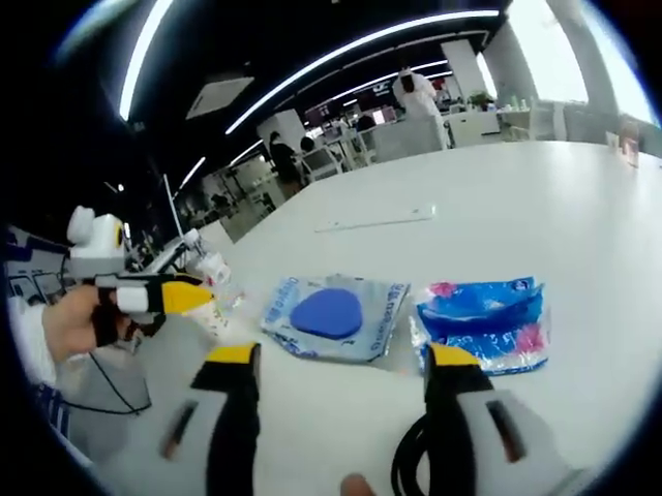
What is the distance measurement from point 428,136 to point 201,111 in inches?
133.67

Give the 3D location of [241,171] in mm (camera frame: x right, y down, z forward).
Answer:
(-2574, -2101, 4971)

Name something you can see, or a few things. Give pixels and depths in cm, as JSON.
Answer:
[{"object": "white table", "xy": [497, 207], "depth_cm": 32.1}]

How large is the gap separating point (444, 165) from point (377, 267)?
1.643 ft

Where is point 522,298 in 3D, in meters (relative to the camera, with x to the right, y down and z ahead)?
(0.158, 0.041, 0.135)

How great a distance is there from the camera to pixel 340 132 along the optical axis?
328.9 cm

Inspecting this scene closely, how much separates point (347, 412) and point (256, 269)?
43.2 cm

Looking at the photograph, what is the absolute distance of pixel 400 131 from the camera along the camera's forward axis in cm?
111.4

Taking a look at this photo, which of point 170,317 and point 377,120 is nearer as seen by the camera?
point 170,317

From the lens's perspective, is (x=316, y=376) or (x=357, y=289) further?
(x=357, y=289)

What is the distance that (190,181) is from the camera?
4459 millimetres

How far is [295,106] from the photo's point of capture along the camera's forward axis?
4729 millimetres

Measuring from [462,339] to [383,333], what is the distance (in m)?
0.081

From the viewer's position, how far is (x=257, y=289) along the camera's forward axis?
0.427 metres

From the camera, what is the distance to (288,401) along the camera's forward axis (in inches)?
7.53

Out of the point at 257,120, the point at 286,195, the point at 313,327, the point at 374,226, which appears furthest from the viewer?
the point at 257,120

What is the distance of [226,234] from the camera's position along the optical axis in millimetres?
2036

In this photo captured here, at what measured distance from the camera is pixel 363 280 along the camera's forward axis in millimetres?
295
